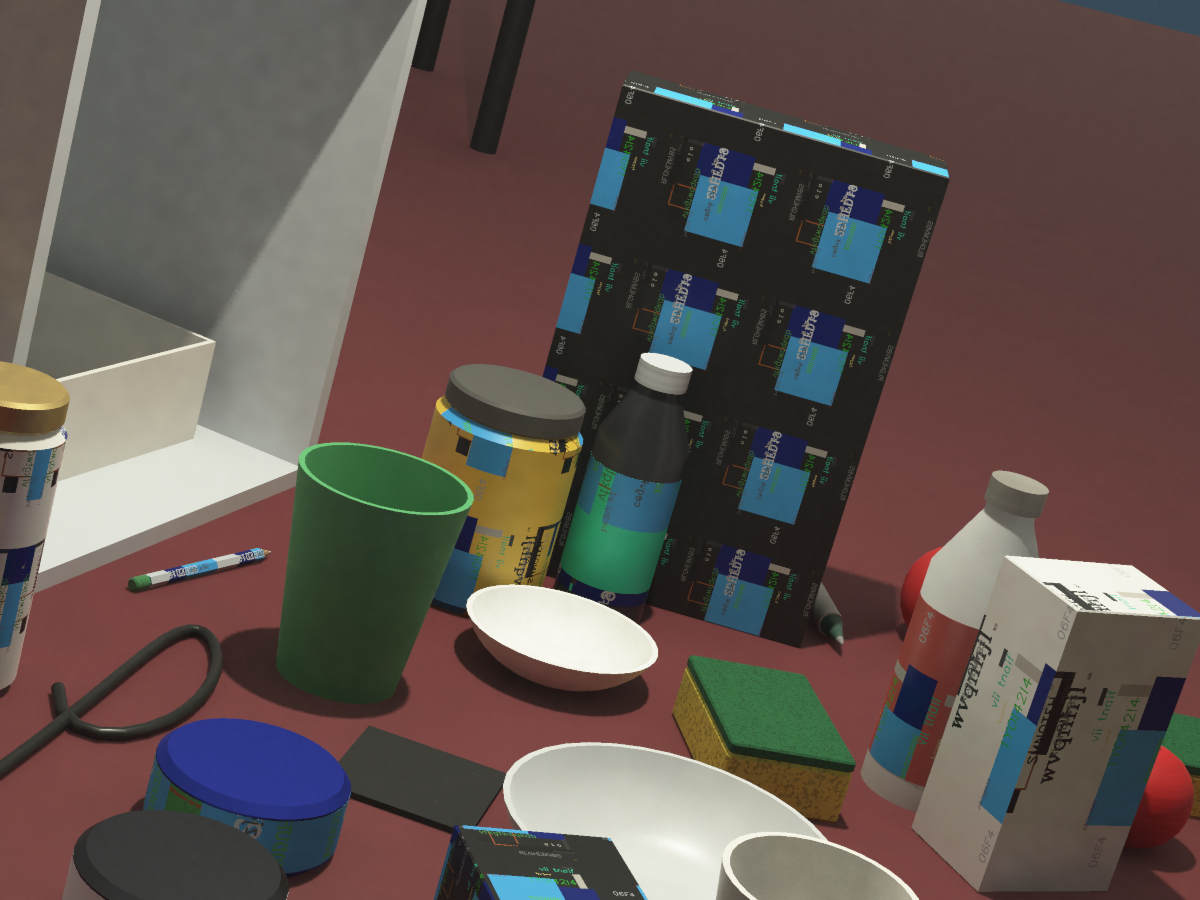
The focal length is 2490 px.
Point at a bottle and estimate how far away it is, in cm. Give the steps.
Position in the image: (629, 491)
Edges: (597, 601), (668, 356)
Span in pixels = √((668 - 597)² + (601 - 356)²) = 255 px
Actual span ≈ 14.4 cm
Depth = focal length × actual span / span in pixels = 2490 × 14.4 / 255 = 140.6 cm
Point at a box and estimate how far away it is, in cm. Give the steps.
Position in the image: (1056, 725)
Edges: (957, 695), (1154, 763)
Span in pixels = √((1154 - 957)² + (763 - 695)²) = 208 px
Actual span ≈ 10.2 cm
Depth = focal length × actual span / span in pixels = 2490 × 10.2 / 208 = 122.1 cm
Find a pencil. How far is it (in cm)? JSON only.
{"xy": [196, 569], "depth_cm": 132.2}
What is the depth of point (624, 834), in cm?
115.8
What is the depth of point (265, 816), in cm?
103.1
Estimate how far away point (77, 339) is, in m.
1.510
